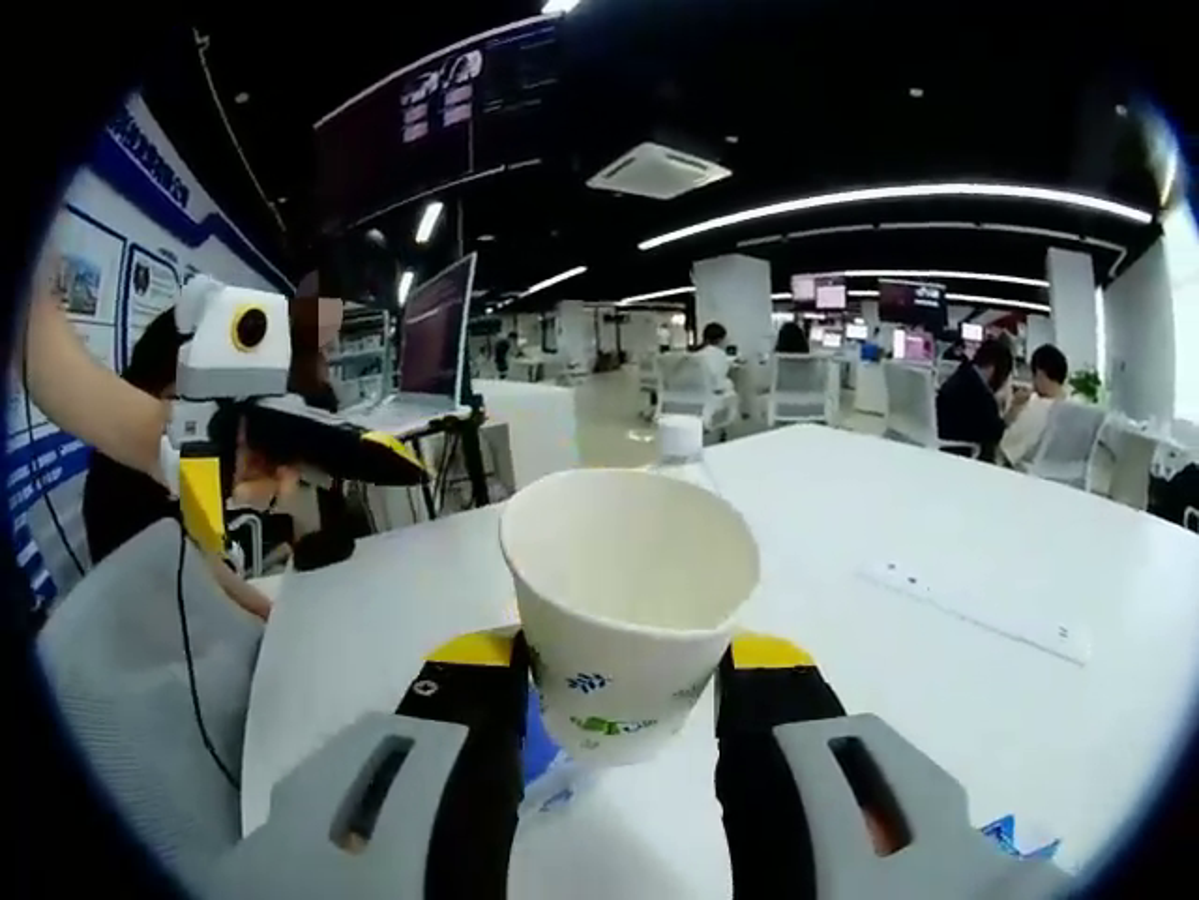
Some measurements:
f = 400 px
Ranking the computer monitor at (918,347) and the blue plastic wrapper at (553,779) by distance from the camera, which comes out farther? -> the computer monitor
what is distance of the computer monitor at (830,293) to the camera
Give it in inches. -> 112.3 inches
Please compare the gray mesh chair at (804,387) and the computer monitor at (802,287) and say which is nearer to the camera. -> the gray mesh chair
